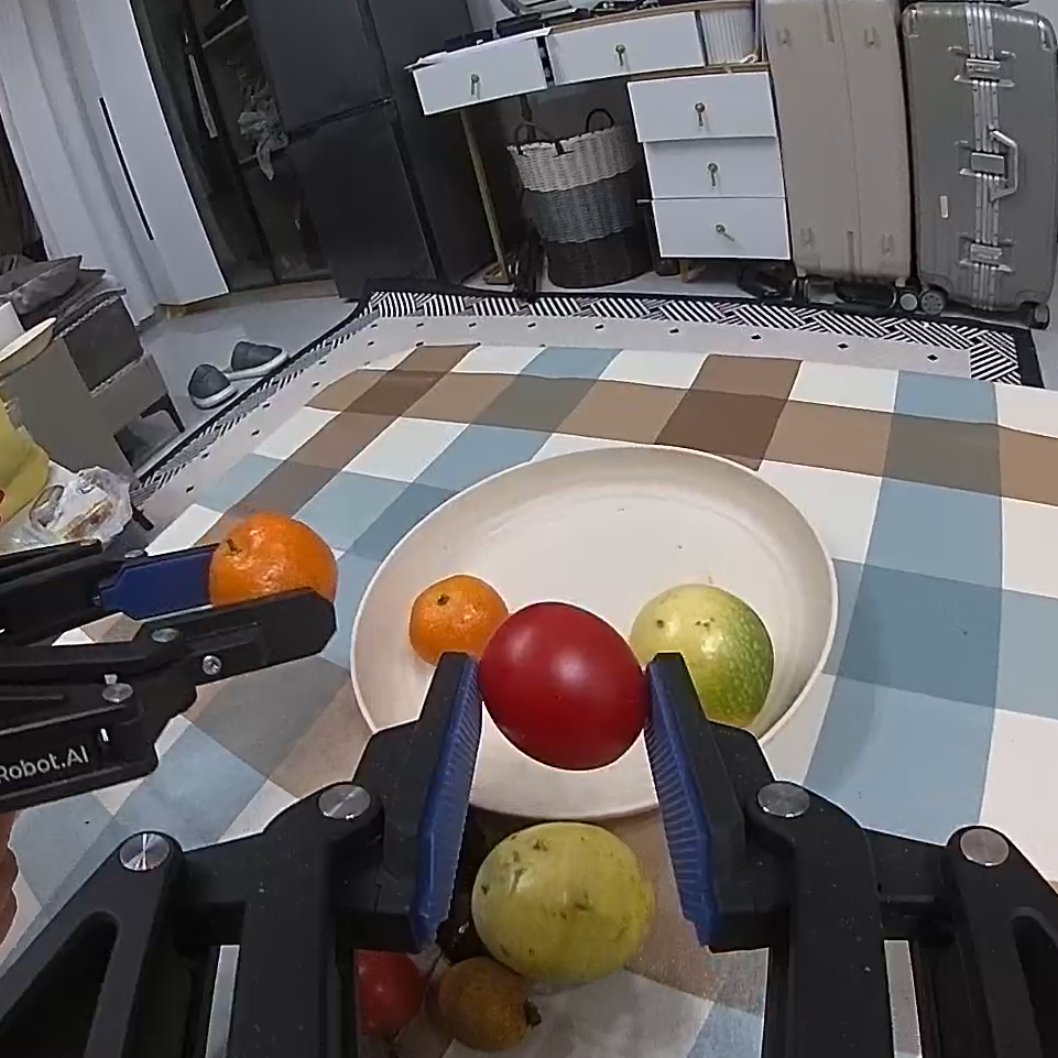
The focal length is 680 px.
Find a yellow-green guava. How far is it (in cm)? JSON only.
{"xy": [706, 649], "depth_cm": 20.5}
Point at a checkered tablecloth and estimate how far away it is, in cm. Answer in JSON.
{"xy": [1022, 544], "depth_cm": 26.2}
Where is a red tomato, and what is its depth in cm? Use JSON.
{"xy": [563, 685], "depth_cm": 10.9}
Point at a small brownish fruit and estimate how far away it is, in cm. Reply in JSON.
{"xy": [488, 1003], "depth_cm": 14.8}
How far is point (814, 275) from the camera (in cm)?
153.0
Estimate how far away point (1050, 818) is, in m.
0.166
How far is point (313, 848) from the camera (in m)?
0.068
